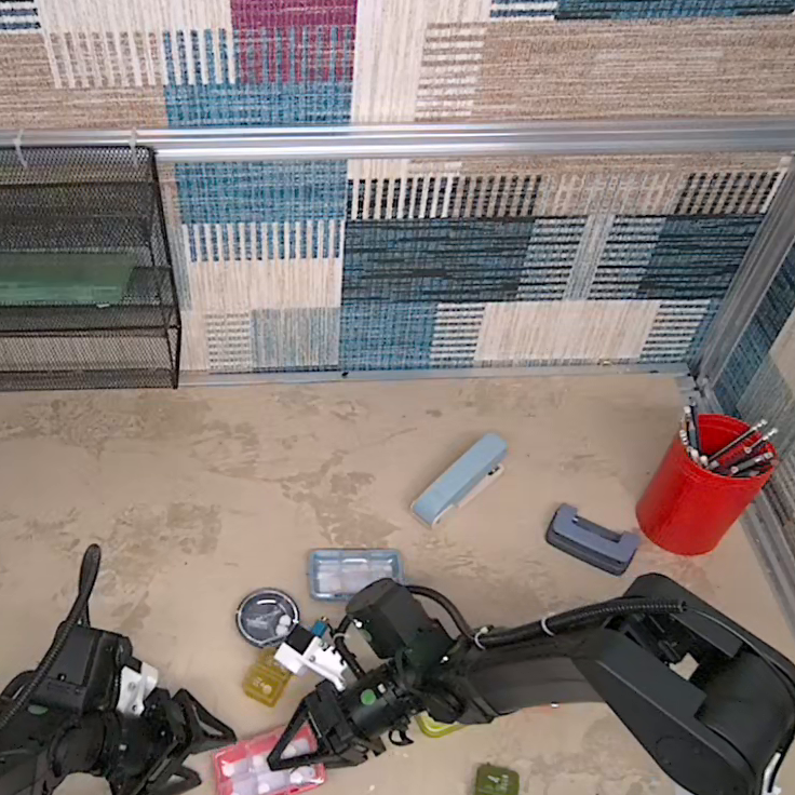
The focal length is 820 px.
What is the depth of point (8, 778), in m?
0.576
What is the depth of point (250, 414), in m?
1.199
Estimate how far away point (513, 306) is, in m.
1.193
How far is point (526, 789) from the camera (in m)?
0.854
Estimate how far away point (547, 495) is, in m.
1.102
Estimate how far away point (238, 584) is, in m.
1.011
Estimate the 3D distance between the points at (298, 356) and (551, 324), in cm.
38.1
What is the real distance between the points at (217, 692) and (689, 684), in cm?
52.4
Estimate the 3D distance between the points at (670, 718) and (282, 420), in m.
0.763
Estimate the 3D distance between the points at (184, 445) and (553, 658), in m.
0.682
